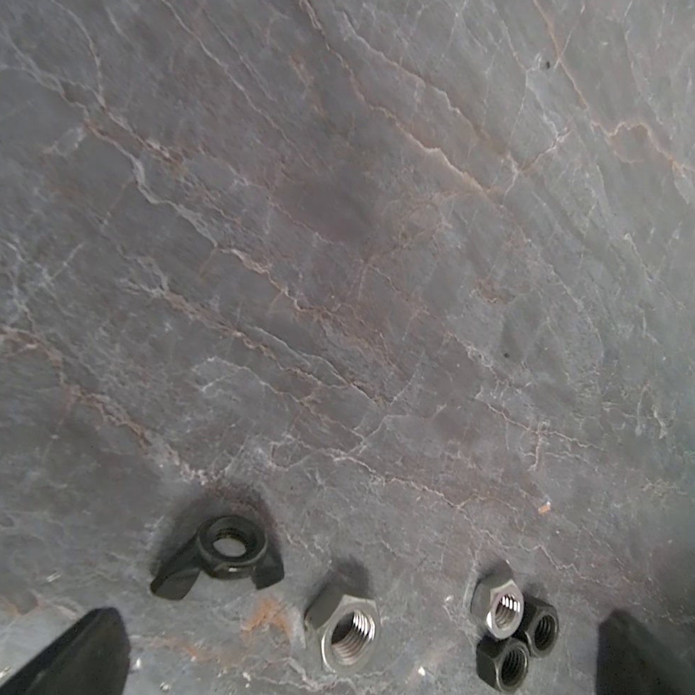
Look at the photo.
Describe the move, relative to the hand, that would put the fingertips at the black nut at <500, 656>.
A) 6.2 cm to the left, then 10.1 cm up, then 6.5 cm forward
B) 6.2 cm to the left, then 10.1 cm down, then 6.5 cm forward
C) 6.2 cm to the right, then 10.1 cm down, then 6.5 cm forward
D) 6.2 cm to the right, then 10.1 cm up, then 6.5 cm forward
C
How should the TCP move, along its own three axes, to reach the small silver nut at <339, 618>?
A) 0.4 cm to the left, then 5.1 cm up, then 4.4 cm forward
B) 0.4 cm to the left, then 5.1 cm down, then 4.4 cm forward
B
